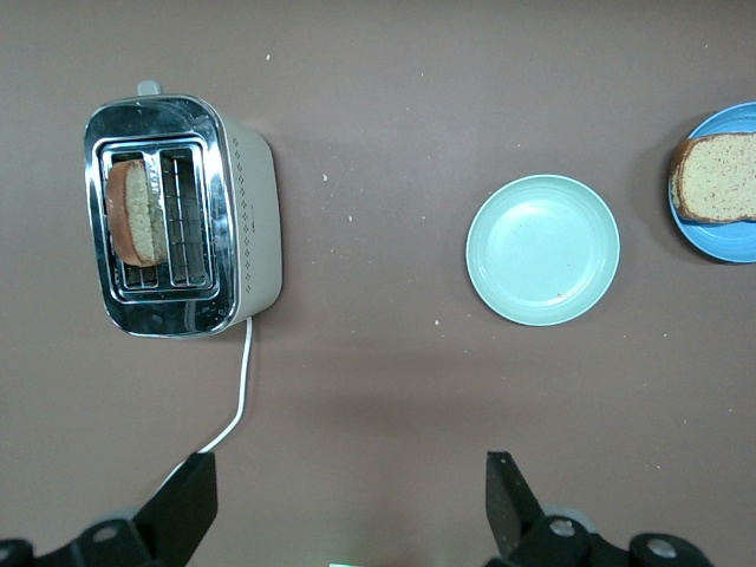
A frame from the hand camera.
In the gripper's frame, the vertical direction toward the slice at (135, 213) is up.
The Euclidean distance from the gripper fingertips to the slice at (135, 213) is 37.2 centimeters.
